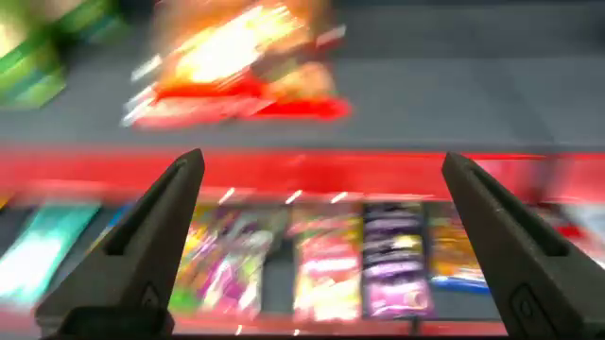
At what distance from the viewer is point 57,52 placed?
380 millimetres

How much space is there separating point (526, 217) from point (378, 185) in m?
0.16

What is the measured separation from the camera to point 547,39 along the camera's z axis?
345 mm

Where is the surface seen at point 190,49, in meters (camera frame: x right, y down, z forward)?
(-0.093, -0.107, 0.260)

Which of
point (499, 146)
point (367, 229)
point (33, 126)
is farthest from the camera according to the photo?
point (367, 229)

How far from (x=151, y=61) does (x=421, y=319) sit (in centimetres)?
56.6

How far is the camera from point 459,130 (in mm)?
247

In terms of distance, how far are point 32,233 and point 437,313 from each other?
79.2 centimetres

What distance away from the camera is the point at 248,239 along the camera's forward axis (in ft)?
2.03

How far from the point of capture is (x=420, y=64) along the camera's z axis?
1.053 ft

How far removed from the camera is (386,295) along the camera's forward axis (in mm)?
556

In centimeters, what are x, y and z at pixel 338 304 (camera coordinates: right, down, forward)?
(6.8, 23.1, 55.7)

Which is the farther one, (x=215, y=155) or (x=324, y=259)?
(x=324, y=259)

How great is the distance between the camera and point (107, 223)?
0.67 m

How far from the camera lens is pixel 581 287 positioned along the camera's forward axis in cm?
6.9

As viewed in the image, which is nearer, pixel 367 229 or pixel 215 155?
pixel 215 155

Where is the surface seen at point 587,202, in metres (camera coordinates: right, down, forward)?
(0.220, 0.020, 0.237)

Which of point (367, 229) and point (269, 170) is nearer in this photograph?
point (269, 170)

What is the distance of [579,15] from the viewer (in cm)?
37.8

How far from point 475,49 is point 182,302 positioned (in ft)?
1.99

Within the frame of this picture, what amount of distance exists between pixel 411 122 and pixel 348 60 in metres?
0.12

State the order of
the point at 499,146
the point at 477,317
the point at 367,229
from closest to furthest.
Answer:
the point at 499,146
the point at 477,317
the point at 367,229

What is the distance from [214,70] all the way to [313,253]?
0.42 m
